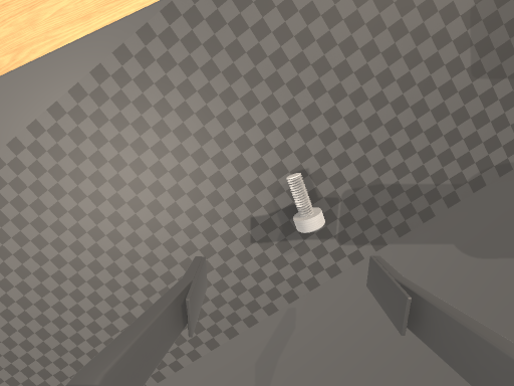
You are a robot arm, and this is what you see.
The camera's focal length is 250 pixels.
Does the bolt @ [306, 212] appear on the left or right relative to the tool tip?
Right, that's it.

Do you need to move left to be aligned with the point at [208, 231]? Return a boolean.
True

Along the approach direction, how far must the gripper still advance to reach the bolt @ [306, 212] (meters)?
The bolt @ [306, 212] is 0.040 m ahead.

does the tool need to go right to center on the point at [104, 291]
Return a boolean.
False

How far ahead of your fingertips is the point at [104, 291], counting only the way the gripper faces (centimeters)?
Roughly 5.7 cm.

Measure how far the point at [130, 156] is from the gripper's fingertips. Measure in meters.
About 0.147 m straight-line.

